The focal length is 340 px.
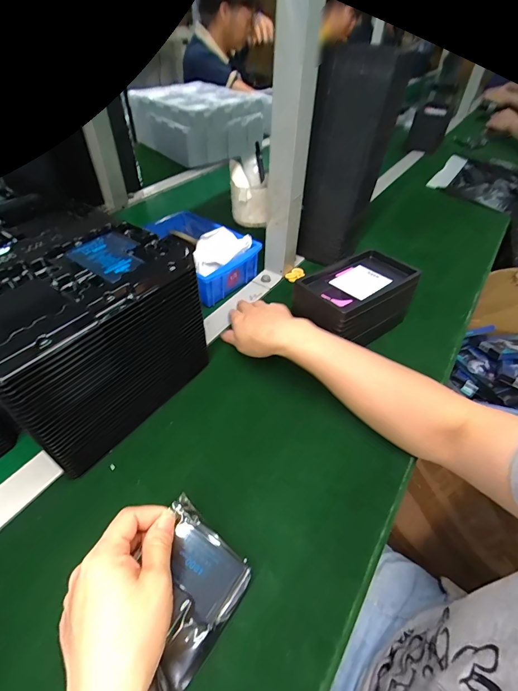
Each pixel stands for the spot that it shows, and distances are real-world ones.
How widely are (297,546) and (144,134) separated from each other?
127.1 centimetres

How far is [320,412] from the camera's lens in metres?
0.393

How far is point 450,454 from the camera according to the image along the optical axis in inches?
13.32

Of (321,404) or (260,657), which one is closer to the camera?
(260,657)

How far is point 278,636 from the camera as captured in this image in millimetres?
268

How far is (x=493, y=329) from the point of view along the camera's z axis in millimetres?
847

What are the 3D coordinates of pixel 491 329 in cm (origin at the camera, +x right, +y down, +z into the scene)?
(58.1, -4.0, 84.6)

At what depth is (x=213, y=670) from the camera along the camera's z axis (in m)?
0.253

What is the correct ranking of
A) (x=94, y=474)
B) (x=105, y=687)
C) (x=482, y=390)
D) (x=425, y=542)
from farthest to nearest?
1. (x=482, y=390)
2. (x=425, y=542)
3. (x=94, y=474)
4. (x=105, y=687)

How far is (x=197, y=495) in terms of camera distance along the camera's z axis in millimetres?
344

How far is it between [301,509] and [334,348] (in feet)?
0.559

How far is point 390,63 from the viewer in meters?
0.443

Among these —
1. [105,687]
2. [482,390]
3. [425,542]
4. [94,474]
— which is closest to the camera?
[105,687]

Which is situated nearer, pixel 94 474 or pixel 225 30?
pixel 94 474

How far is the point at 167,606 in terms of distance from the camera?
221 mm

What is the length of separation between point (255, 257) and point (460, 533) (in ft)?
1.774

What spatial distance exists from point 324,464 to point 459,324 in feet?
1.049

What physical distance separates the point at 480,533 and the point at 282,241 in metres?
0.526

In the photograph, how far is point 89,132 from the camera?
0.697 meters

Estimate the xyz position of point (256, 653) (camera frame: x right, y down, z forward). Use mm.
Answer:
(-2, 237, 260)

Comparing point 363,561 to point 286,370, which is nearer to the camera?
point 363,561

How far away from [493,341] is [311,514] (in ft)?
2.467

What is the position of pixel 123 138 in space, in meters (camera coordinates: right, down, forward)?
(-0.307, -0.471, 0.768)
